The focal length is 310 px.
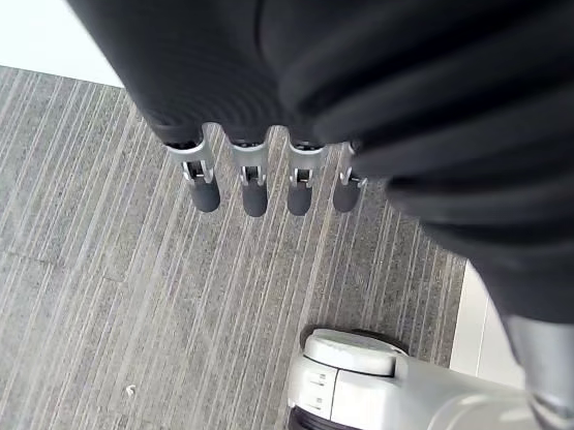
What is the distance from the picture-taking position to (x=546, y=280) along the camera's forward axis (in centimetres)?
7.8

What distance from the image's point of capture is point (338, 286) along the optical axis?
56.4cm

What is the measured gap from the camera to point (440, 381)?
0.21 m

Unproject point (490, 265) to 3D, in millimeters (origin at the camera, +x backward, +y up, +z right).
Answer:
(-83, -14, 56)

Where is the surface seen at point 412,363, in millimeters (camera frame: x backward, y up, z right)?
(-252, -122, 103)

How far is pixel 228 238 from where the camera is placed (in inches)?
23.46

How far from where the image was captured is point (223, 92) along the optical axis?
0.08 m

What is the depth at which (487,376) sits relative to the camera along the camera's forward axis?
0.43m

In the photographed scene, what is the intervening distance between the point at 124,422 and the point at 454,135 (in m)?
0.72

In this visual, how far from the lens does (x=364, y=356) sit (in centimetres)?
26.5

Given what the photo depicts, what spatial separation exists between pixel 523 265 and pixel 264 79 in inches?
3.15

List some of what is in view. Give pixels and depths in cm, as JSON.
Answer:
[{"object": "floor", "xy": [86, 269], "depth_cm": 60.9}]

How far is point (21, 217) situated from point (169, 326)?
0.36m

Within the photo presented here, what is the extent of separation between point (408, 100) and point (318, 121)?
0.073 ft

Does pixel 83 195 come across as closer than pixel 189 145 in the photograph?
No

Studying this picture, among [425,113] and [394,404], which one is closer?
[425,113]

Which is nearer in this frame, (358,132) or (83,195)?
(358,132)

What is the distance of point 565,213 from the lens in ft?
0.22
